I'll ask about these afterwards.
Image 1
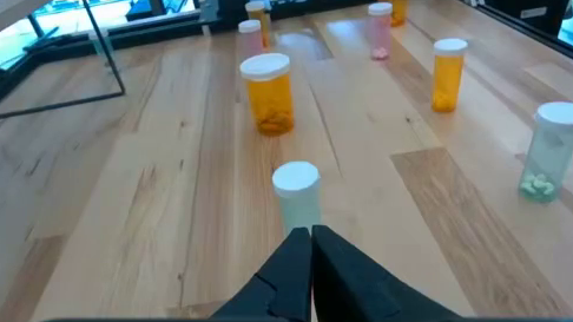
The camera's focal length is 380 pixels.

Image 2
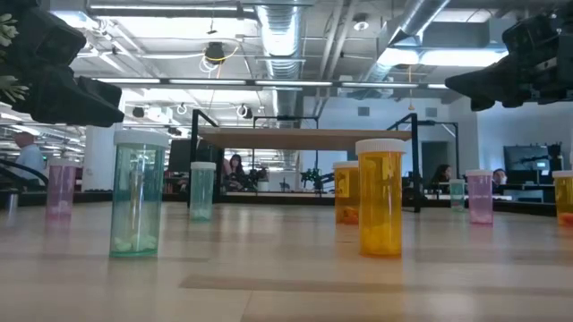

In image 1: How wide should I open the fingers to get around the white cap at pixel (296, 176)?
2.6 centimeters
